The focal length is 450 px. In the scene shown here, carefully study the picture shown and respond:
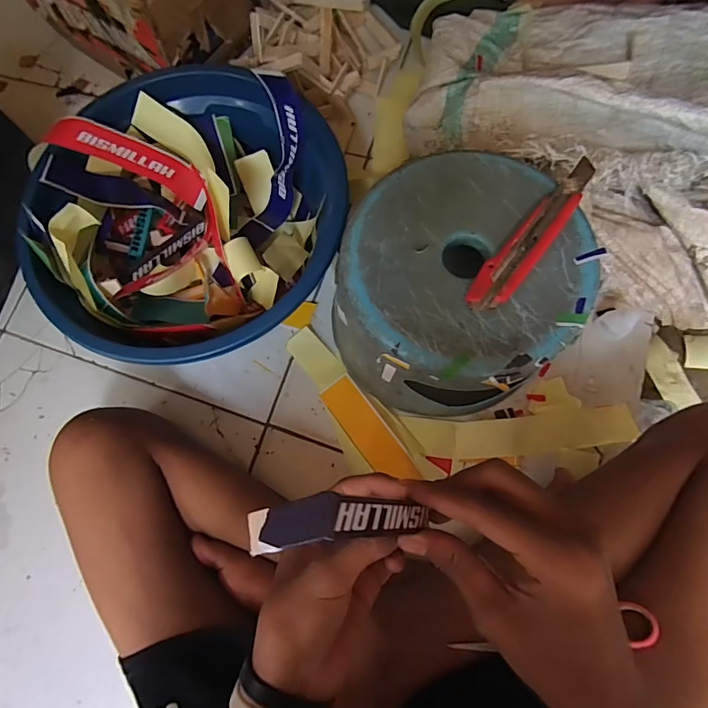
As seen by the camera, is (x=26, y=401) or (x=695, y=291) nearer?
(x=26, y=401)

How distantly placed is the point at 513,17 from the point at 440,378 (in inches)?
22.06

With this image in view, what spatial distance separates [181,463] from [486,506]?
0.329m

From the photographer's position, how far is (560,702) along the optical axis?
24.0 cm

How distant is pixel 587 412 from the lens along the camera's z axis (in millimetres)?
545

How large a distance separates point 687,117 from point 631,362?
0.848ft

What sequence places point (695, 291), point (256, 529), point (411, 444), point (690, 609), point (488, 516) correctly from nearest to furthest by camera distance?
point (256, 529) < point (488, 516) < point (690, 609) < point (411, 444) < point (695, 291)

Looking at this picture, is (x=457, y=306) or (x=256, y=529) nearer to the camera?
(x=256, y=529)

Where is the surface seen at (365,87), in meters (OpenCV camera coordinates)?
(0.011, -0.392, 0.674)

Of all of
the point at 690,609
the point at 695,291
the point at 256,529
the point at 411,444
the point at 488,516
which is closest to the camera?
the point at 256,529

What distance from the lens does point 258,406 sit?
551 mm

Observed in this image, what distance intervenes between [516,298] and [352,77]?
443mm

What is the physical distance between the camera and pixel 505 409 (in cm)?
55.1

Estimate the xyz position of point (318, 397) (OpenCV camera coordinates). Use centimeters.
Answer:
(-4.7, 5.3, 55.2)

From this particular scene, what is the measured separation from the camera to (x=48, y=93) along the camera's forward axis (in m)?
0.688

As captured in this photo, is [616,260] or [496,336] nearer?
[496,336]

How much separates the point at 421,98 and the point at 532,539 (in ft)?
1.838

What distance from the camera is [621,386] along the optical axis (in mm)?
563

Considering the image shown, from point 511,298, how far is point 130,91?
49.3cm

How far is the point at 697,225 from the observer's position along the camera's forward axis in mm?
546

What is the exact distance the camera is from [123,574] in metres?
0.393

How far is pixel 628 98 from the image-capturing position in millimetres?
506

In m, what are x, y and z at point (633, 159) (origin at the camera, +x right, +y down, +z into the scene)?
(0.281, -0.198, 0.499)
